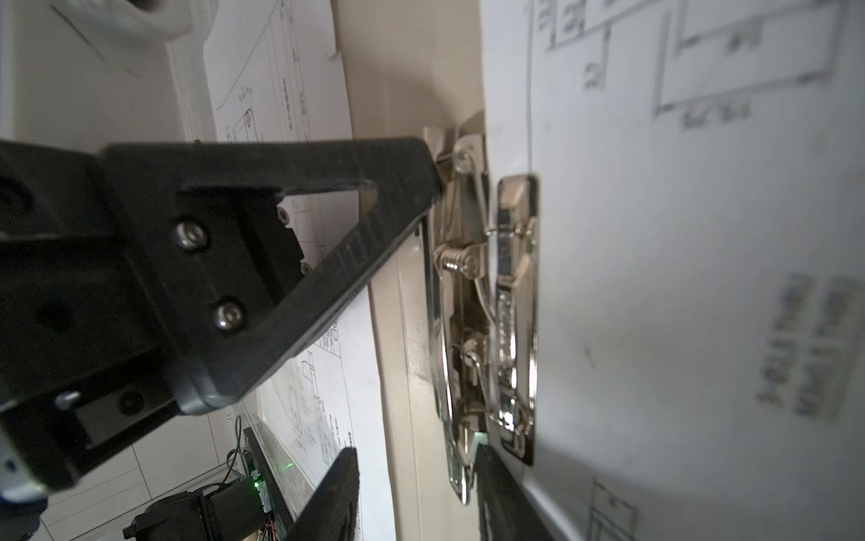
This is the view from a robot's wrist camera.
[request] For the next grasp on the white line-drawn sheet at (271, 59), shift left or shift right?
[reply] left
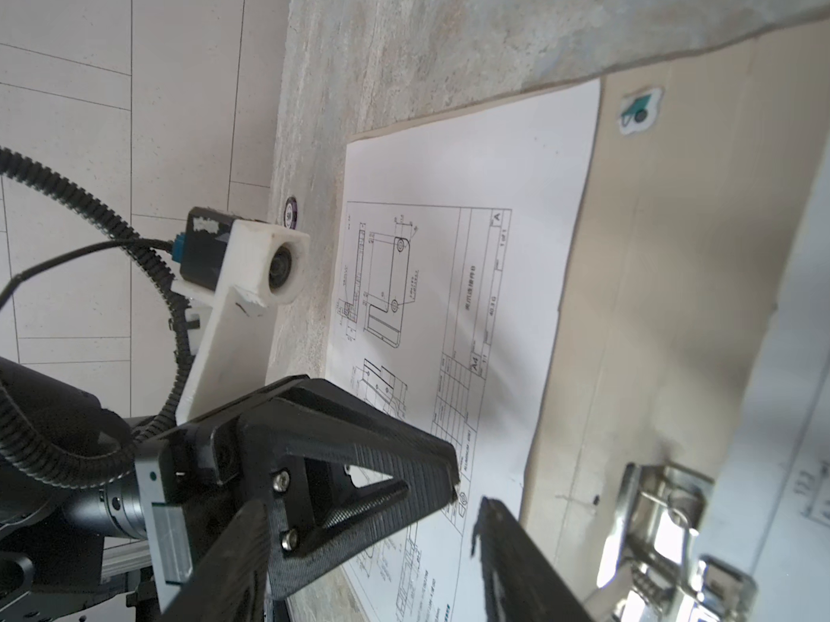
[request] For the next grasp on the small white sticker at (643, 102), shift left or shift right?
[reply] right
